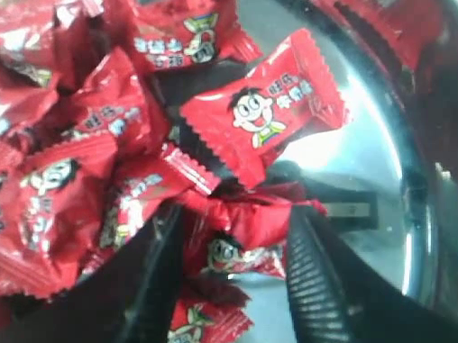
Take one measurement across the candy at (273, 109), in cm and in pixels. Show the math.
Real size ≈ 4.2 cm
Edge pixels: (212, 149), (330, 73)
Apparent size = √((330 − 212)² + (149 − 73)²) = 140 px
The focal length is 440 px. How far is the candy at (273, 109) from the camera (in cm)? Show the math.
Depth = focal length × real size / apparent size = 440 × 4.2 / 140 = 13.2 cm
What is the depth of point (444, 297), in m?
0.134
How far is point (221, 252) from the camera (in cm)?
12.1
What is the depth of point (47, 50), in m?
0.110
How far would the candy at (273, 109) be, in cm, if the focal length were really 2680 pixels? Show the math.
Depth = focal length × real size / apparent size = 2680 × 4.2 / 140 = 80.4 cm
